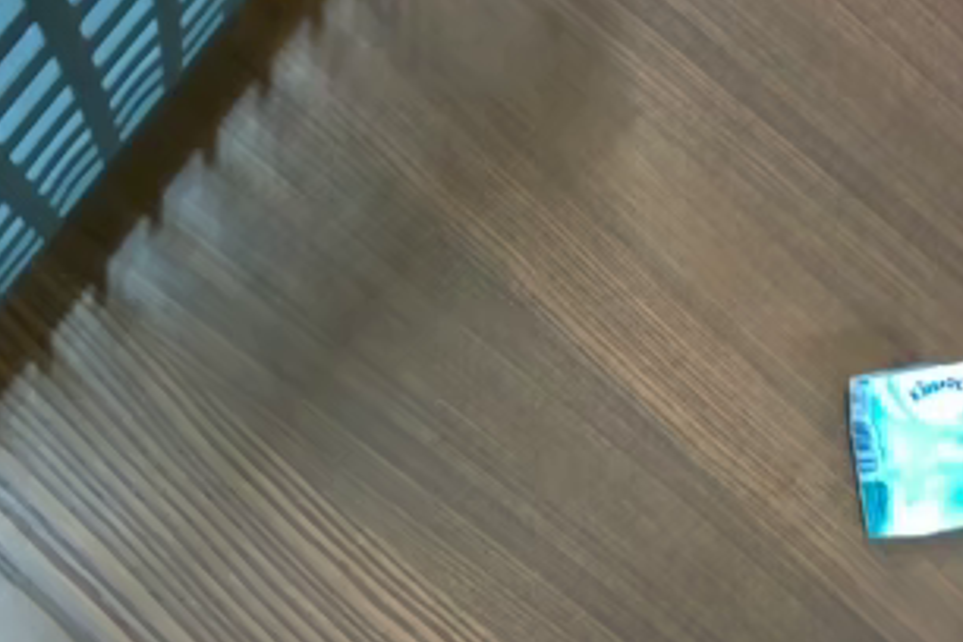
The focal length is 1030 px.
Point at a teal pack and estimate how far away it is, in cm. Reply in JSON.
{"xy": [920, 426], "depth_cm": 43.8}
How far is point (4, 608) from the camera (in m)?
0.420
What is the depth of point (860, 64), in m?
0.463
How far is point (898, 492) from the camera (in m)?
0.441
